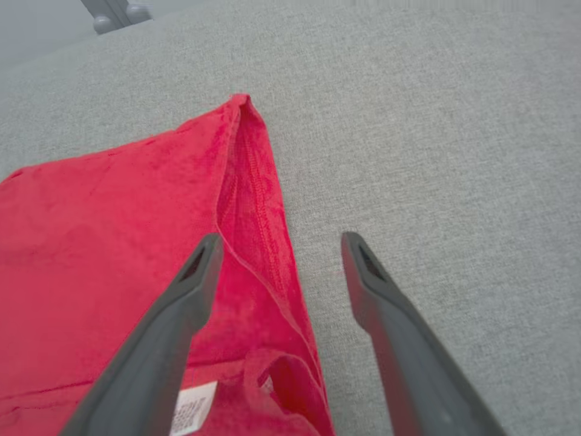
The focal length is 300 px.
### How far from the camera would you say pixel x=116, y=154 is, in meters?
around 0.212 m

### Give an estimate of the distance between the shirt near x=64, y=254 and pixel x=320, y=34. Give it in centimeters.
around 25.9 cm

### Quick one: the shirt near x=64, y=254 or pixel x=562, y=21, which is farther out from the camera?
pixel x=562, y=21

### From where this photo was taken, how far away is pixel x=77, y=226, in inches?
around 7.5 in

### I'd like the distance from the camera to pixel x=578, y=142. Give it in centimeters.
around 20.0 cm

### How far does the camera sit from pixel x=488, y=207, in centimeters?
around 18.7 cm

